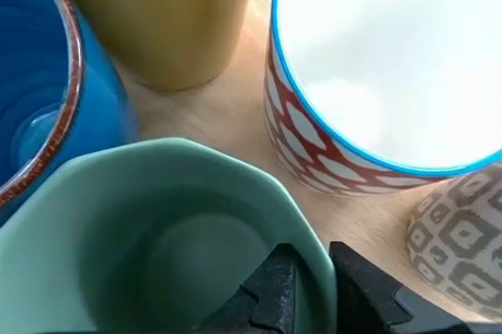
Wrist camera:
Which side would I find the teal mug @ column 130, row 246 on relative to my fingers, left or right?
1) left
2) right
1
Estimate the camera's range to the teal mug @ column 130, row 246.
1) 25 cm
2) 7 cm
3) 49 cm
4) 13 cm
4
